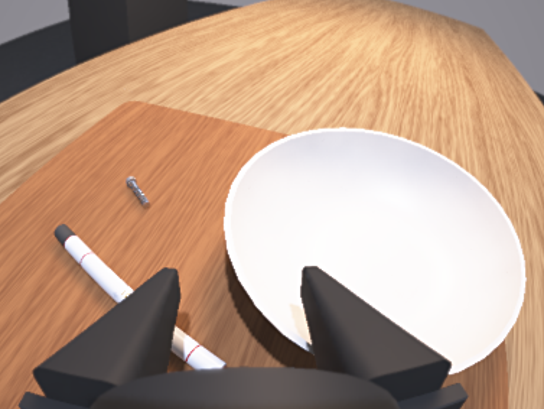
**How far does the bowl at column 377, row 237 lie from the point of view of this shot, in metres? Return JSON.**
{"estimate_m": 0.205}

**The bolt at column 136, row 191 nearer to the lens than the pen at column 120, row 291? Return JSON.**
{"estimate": false}

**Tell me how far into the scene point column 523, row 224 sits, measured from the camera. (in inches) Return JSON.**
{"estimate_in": 9.0}

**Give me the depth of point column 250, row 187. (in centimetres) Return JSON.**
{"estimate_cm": 18.5}

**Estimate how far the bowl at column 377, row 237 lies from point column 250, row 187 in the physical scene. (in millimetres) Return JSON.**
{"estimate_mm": 88}

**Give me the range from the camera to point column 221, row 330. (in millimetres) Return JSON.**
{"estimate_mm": 157}

